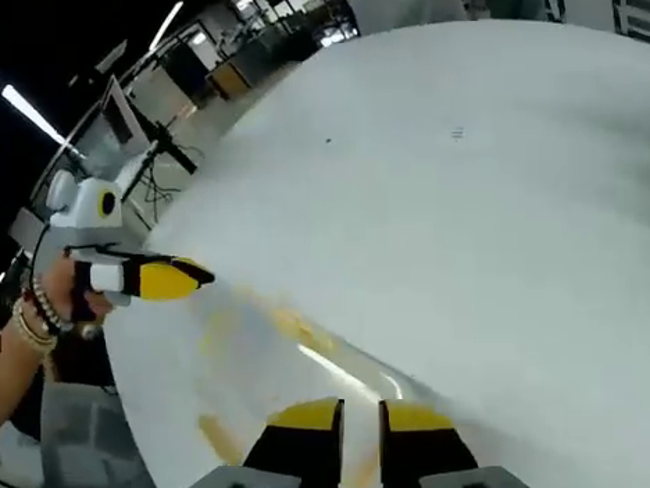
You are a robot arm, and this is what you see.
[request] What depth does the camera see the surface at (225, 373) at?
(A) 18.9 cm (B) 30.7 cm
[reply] (B) 30.7 cm
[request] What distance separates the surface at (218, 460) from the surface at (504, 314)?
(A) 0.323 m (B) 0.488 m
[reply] (A) 0.323 m
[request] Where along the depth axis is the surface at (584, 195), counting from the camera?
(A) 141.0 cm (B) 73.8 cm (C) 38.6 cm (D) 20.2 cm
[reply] (D) 20.2 cm
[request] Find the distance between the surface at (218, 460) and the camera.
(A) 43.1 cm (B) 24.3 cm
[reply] (B) 24.3 cm
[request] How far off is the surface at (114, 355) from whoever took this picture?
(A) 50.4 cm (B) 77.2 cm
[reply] (A) 50.4 cm
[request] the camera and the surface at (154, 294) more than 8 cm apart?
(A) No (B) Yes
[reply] (B) Yes
